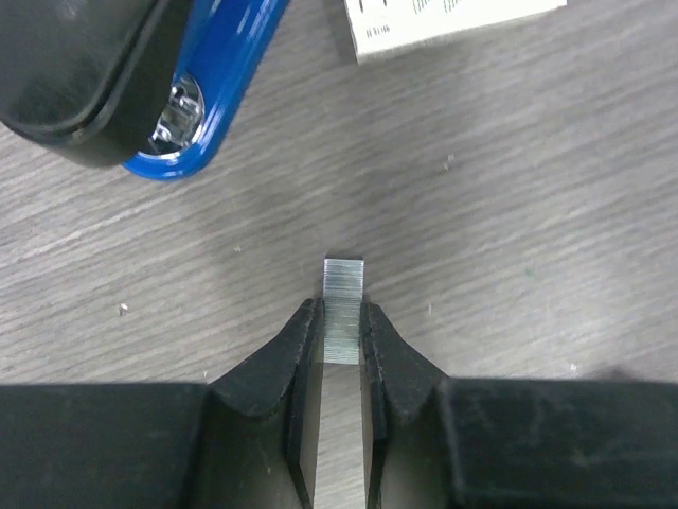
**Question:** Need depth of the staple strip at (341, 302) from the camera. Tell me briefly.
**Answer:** Roughly 14.8 cm.

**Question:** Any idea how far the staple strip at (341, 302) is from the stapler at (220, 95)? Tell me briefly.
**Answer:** 7.2 cm or so.

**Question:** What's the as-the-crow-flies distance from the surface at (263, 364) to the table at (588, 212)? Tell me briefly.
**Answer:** Estimated: 11.2 cm.

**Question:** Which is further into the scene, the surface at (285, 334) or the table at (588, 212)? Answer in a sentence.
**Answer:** That would be the table at (588, 212).

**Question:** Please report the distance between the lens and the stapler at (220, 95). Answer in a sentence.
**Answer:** I'd say 13.4 cm.

